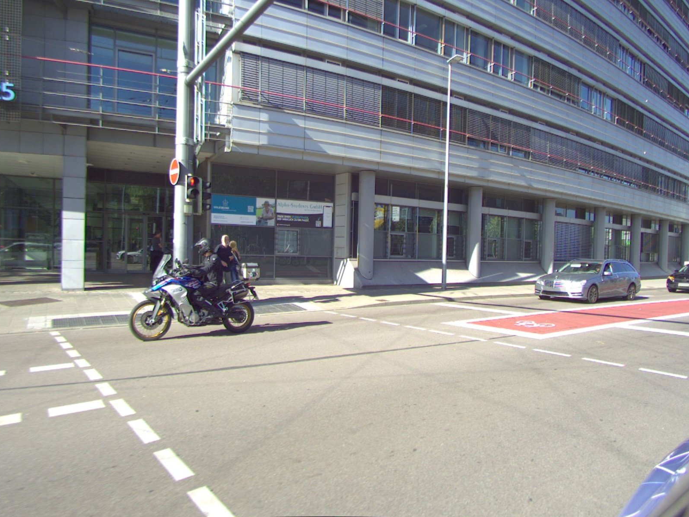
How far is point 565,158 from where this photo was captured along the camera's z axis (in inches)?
879

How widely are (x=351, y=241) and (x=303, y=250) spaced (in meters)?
1.89

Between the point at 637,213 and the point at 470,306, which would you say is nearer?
the point at 470,306

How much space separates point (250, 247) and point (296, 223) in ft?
6.53

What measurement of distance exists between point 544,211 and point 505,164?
537 cm

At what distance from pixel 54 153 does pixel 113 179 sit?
5.31m

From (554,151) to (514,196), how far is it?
9.32 feet

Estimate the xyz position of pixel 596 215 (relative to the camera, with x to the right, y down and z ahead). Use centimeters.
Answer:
(1555, -259, 2708)

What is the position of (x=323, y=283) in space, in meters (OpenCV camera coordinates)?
(-0.83, 0.92, 16.56)

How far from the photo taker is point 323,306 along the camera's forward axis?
11717mm

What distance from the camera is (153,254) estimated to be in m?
16.1

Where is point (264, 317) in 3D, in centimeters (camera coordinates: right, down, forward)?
(-187, 131, 990)

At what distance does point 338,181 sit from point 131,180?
8868 millimetres

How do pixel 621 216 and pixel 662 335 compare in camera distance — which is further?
pixel 621 216

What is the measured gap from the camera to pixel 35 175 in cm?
1607

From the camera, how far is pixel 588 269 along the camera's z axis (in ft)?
50.8

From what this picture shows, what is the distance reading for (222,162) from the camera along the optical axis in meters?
15.1

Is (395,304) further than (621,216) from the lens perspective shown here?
No

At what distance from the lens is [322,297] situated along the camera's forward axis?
510 inches

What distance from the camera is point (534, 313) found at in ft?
37.6

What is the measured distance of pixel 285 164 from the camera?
50.8 feet

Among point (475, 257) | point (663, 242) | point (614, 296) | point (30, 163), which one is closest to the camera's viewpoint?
point (30, 163)

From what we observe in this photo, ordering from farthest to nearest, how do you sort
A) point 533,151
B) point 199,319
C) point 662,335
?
point 533,151
point 662,335
point 199,319
